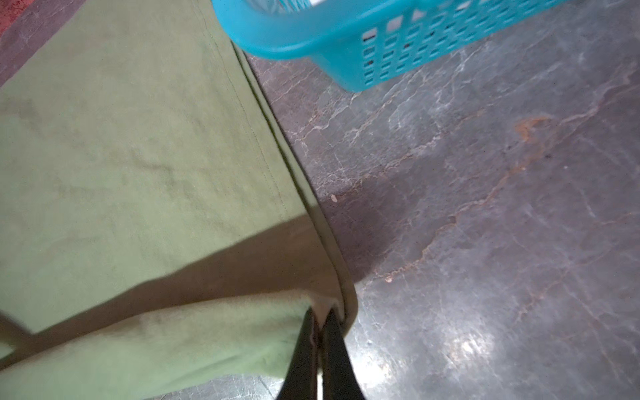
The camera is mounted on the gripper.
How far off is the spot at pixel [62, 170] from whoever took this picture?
Depth: 10.1in.
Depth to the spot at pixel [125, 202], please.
Close to 8.6in.
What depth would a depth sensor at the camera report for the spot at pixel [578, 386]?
It's roughly 4.7in from the lens.
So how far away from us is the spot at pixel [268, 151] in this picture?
I'd say 7.4in.
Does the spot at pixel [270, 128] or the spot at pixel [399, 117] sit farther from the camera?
The spot at pixel [270, 128] is the more distant one.
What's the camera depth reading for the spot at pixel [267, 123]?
Depth: 7.5in.
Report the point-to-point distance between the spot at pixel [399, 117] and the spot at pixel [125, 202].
I get 10.2in.
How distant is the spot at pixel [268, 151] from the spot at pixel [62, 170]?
Roughly 10.2in in a straight line.
